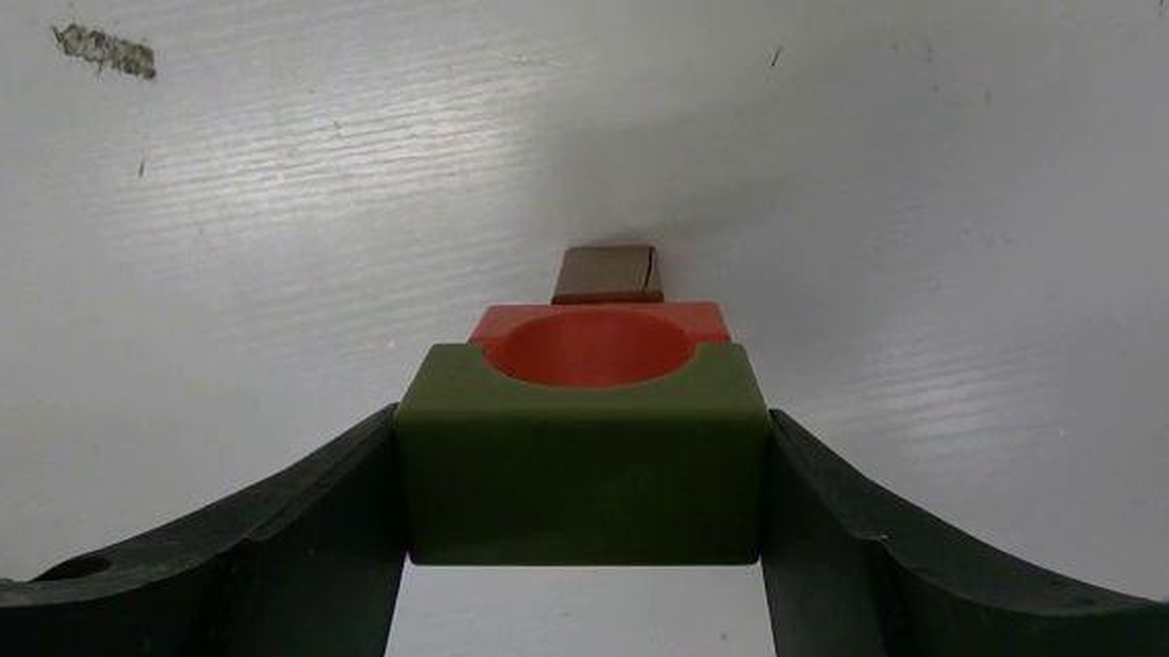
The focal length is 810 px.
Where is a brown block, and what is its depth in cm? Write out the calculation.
Pixel: (594, 272)
Edges: (559, 275), (658, 273)
Size in the image = √((658 - 559)² + (275 - 273)²) = 99 px
Physical size ≈ 2.8 cm
Distance = focal length × physical size / size in the image = 810 × 2.8 / 99 = 22.9 cm
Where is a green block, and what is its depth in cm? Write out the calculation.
Pixel: (631, 474)
Edges: (401, 454), (763, 454)
Size in the image = 763 - 401 = 362 px
Physical size ≈ 5.8 cm
Distance = focal length × physical size / size in the image = 810 × 5.8 / 362 = 13.0 cm
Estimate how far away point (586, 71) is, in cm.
24.8
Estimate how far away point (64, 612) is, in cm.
5.5
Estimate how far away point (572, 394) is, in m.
0.134
